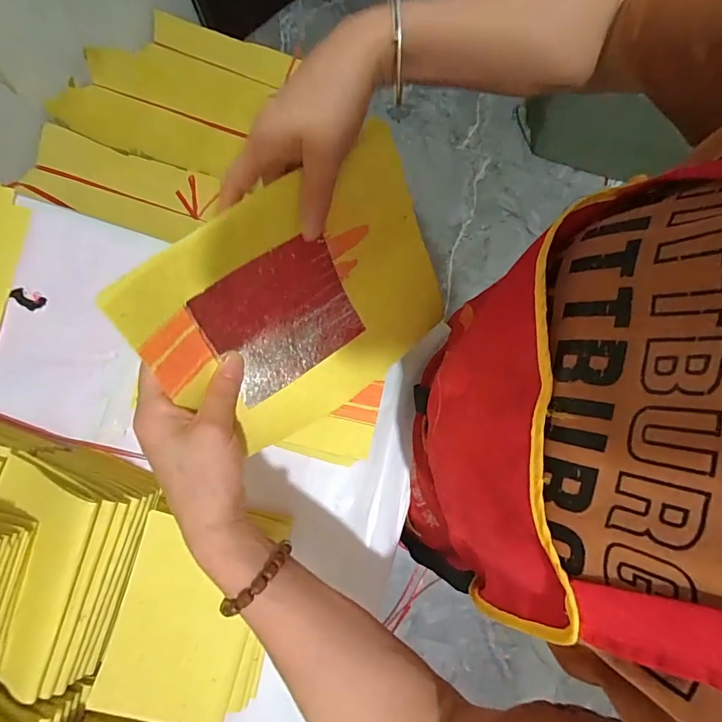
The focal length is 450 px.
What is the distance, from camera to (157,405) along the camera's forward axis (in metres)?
0.27

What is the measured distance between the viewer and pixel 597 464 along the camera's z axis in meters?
0.19

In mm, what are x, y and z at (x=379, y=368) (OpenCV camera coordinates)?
(15, 6, 357)

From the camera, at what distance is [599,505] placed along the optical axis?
7.11 inches

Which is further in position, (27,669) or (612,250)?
(27,669)

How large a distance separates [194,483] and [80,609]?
215 mm

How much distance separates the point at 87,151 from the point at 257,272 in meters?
1.03

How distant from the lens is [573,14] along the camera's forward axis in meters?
0.28

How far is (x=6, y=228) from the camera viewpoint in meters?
0.50

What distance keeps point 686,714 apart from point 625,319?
0.14 meters

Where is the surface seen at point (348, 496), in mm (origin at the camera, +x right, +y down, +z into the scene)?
(-13, 136, 457)

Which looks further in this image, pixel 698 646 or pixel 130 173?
pixel 130 173

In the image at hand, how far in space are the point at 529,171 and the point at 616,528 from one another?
1.58 m

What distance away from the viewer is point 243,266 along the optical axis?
288 millimetres

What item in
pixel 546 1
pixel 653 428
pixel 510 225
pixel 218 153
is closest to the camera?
pixel 653 428

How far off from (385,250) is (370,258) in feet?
0.04

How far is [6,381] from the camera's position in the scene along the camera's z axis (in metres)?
0.48

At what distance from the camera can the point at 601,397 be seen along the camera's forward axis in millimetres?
194

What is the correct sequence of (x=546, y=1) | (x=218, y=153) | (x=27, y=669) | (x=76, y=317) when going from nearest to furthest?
(x=546, y=1) < (x=27, y=669) < (x=76, y=317) < (x=218, y=153)

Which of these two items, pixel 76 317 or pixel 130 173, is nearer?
pixel 76 317

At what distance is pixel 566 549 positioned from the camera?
191 mm

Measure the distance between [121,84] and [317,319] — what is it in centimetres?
110.0

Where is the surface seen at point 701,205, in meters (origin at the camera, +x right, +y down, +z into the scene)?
(0.137, -0.063, 0.182)
